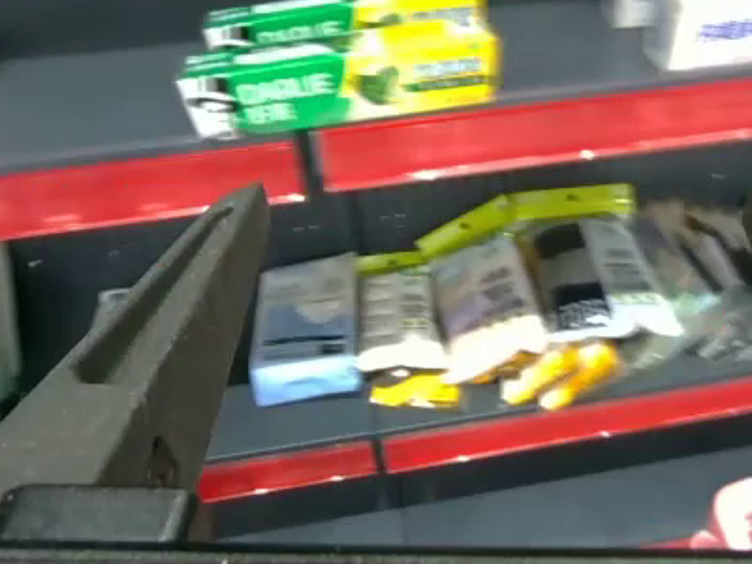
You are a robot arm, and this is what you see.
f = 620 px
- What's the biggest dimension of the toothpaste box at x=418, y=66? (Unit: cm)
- 18.7 cm.
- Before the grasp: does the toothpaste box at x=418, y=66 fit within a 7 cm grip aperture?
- Yes.
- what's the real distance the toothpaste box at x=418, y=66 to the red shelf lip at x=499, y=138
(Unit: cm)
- 6.9 cm.
